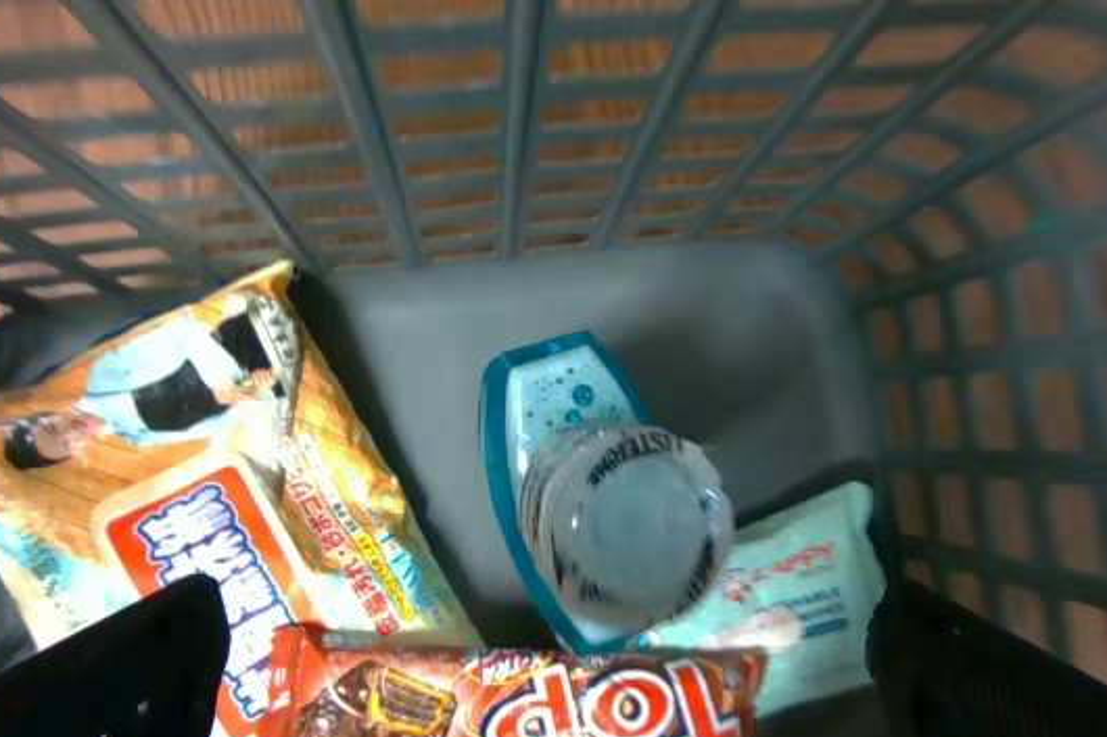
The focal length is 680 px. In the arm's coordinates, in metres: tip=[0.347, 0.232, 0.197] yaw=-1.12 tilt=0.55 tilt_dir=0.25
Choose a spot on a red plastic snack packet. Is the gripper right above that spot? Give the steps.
Red plastic snack packet: pixel (406, 700)
Where the gripper would land: (510, 556)
Error right in the image ≈ -0.027 m
Error up in the image ≈ -0.060 m
Image right, in the arm's axes = (cos(yaw), sin(yaw)) = (cos(-1.12), sin(-1.12)) = (0.436, -0.900)
Image up, in the arm's axes = (-sin(yaw), cos(yaw)) = (0.900, 0.436)
Move = error right × image right + error up × image up = -0.027 × (0.436, -0.900) + (-0.060) × (0.900, 0.436) = (-0.066, -0.002) m
Goal = tip + move = (0.347, 0.232) + (-0.066, -0.002) = (0.281, 0.230) m
Length of the move = √((-0.066)² + (-0.002)²) = 0.066 m
Lined up (within 0.02 m)? 0.066 ≥ 0.02, so no
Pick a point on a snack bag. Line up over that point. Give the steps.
Snack bag: pixel (178, 462)
Where the gripper would land: (510, 556)
Error right in the image ≈ -0.105 m
Error up in the image ≈ 0.014 m
Image right, in the arm's axes = (cos(yaw), sin(yaw)) = (cos(-1.12), sin(-1.12)) = (0.436, -0.900)
Image up, in the arm's axes = (-sin(yaw), cos(yaw)) = (0.900, 0.436)
Move = error right × image right + error up × image up = -0.105 × (0.436, -0.900) + 0.014 × (0.900, 0.436) = (-0.033, 0.101) m
Goal = tip + move = (0.347, 0.232) + (-0.033, 0.101) = (0.314, 0.333) m
Length of the move = √((-0.033)² + 0.101²) = 0.106 m
Lined up to begin with (within 0.02 m)? 0.106 ≥ 0.02, so no
